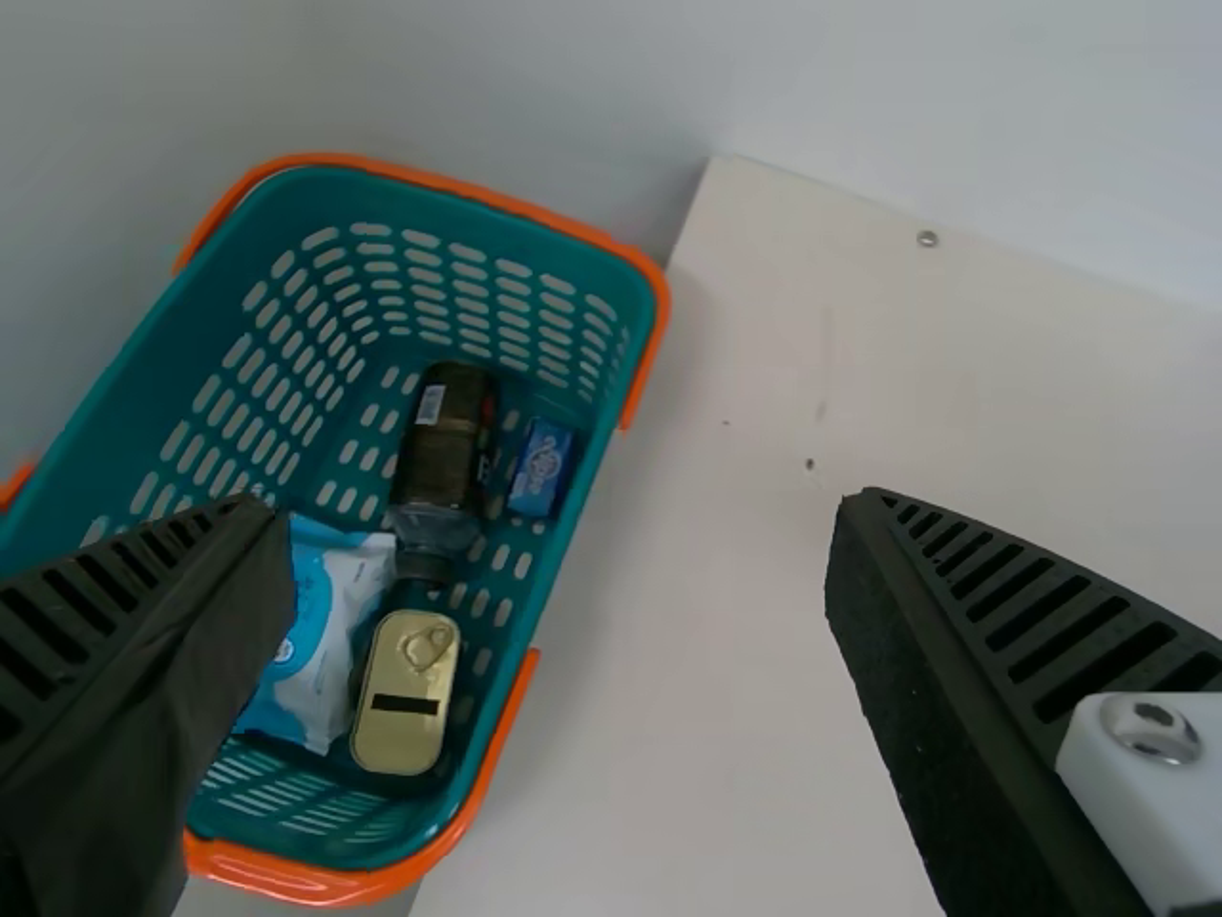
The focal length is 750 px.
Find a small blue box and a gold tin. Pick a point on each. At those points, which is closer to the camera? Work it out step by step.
Small blue box: pixel (543, 470), depth: about 56.8 cm
Gold tin: pixel (405, 692), depth: about 47.5 cm
Depths: 47.5 < 56.8
Closer to the camera: gold tin
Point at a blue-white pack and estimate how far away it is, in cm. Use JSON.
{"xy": [316, 640], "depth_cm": 47.5}
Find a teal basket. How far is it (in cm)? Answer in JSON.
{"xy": [182, 337], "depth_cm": 41.3}
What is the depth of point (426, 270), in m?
0.54
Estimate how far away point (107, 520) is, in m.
0.40
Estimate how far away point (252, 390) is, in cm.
48.6
